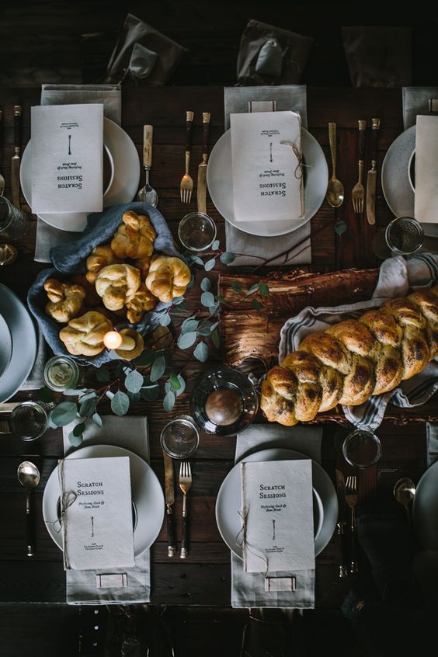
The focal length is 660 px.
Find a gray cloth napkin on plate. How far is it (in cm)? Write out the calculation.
Location: (141, 569)
Edges: (109, 603), (116, 417)
Apparent span = √((116 − 109)² + (603 − 417)²) = 186 px
True span ≈ 41.9 cm
Depth = focal length × true span ÷ apparent span = 660 × 41.9 ÷ 186 = 148.7 cm
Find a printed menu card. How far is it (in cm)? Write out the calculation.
Location: (96, 512)
Edges: (93, 458), (99, 568)
Apparent span = √((99 − 93)² + (568 − 458)²) = 110 px
True span ≈ 23.9 cm
Depth = focal length × true span ÷ apparent span = 660 × 23.9 ÷ 110 = 143.4 cm
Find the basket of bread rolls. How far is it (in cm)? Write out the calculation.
Location: (108, 282)
Edges: (46, 339), (167, 226)
Apparent span = √((167 − 46)² + (339 − 226)²) = 166 px
True span ≈ 34.2 cm
Depth = focal length × true span ÷ apparent span = 660 × 34.2 ÷ 166 = 136.0 cm
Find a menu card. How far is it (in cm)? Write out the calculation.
Location: (277, 516)
Edges: (276, 461), (278, 570)
Apparent span = √((278 − 276)² + (570 − 461)²) = 109 px
True span ≈ 23.8 cm
Depth = focal length × true span ÷ apparent span = 660 × 23.8 ÷ 109 = 144.1 cm
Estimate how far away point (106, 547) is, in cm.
143.1
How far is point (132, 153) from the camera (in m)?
1.492
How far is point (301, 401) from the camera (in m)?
1.323
